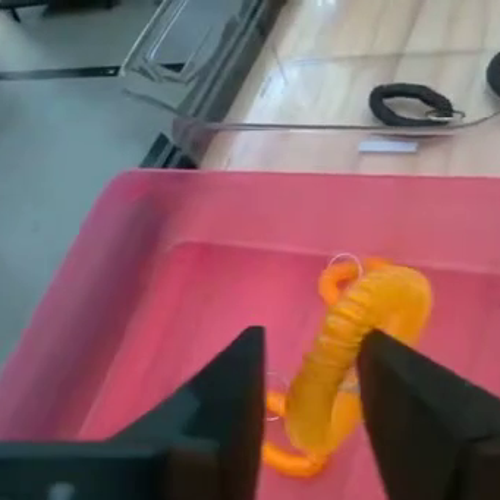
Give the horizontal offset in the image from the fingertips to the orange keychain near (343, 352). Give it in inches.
Probably 0.3 inches to the right.
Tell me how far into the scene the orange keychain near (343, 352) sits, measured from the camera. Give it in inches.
Somewhere near 4.4 inches.
